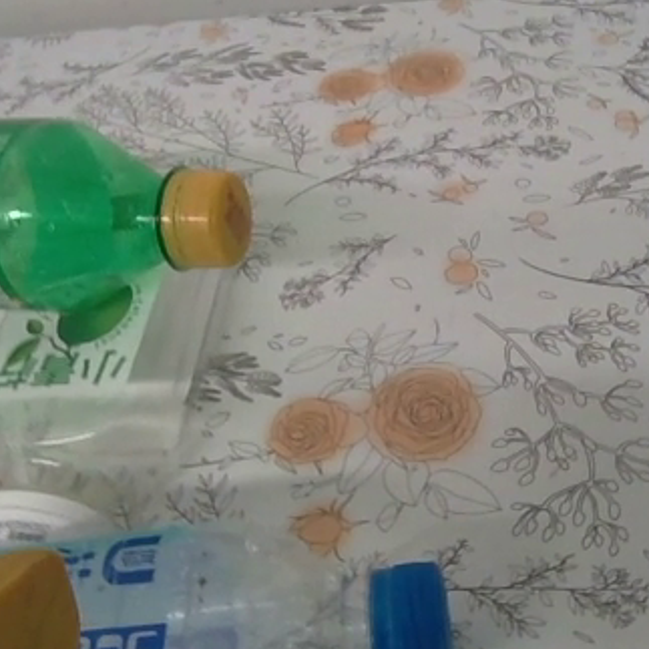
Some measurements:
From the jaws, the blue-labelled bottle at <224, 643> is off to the left as seen in the photo.
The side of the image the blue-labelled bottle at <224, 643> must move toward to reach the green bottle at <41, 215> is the left.
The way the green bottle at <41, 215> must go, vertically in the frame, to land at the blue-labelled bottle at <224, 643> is down.
